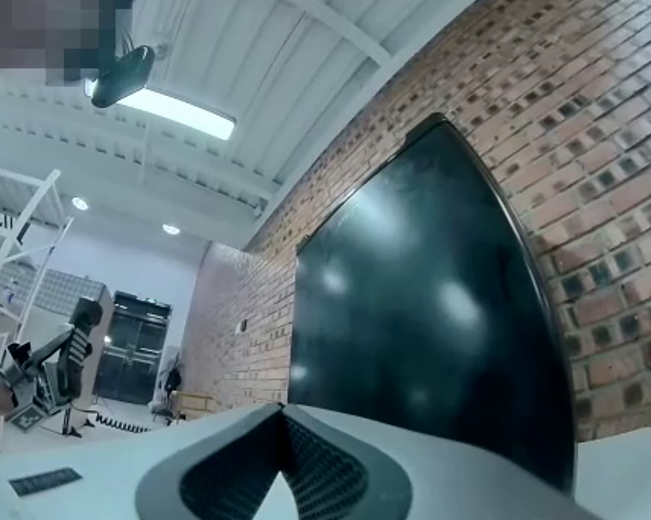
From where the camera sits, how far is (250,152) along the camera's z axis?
208.3 centimetres

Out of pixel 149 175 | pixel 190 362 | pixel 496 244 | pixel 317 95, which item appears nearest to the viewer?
pixel 496 244

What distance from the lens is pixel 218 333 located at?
2349 mm

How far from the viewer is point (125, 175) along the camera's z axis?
181.3 centimetres

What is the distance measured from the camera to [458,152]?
0.26m

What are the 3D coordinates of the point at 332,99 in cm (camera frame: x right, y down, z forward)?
(9.0, -131.8, 174.4)

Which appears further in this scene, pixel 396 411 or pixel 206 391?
pixel 206 391

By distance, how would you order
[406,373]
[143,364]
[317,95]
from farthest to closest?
[143,364] → [317,95] → [406,373]

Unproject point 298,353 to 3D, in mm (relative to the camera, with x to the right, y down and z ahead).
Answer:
(-45, 168, 391)

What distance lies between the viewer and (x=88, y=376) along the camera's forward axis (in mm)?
1648

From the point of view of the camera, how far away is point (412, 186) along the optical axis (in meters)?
0.30

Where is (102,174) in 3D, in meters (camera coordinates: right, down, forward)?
(-2.220, -0.980, 1.672)

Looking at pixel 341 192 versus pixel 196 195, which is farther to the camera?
pixel 196 195

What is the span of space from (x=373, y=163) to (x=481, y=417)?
114.5 cm

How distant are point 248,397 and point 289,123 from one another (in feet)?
7.23

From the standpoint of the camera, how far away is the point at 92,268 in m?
3.37

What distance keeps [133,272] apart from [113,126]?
366.6 cm

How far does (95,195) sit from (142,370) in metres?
4.61

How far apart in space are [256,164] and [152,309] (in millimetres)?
4839

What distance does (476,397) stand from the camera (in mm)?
156

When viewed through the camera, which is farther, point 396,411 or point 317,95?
point 317,95

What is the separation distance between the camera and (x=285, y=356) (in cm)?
114.5

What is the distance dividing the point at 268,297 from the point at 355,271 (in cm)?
133.3
